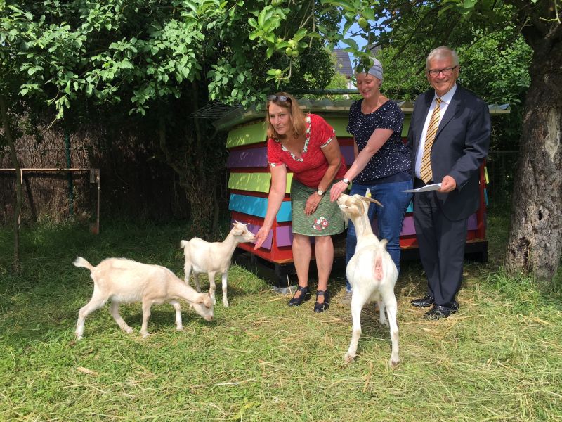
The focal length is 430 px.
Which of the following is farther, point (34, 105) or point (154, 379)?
point (34, 105)

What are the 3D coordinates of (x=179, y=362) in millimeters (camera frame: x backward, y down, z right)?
(-3240, 1141, -765)

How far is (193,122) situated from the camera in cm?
724

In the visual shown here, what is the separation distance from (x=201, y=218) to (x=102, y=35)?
10.4 feet

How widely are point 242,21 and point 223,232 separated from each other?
4354 millimetres

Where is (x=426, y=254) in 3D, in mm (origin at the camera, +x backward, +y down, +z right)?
(-4141, 416, 1404)

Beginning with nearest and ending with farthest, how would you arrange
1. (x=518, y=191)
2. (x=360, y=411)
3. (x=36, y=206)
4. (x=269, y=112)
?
(x=360, y=411), (x=269, y=112), (x=518, y=191), (x=36, y=206)

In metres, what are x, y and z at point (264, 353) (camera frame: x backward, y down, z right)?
(-3.38, 1.12, -0.13)

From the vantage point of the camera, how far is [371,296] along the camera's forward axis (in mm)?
3234

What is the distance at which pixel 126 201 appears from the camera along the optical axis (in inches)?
354

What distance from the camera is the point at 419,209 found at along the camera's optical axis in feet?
13.4

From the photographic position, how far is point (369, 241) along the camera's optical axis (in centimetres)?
350

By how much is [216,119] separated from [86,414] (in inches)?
189

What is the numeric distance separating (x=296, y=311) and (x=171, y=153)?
4.12 metres

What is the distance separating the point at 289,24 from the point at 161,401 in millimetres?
3090

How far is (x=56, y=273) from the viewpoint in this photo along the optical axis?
220 inches

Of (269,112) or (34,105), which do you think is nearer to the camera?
(269,112)

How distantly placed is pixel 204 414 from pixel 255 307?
1.82 metres

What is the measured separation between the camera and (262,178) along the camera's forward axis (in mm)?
5086

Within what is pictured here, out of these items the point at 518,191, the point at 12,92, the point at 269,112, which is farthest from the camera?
the point at 12,92

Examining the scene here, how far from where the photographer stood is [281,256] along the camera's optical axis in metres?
4.92

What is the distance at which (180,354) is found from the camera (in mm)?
3375
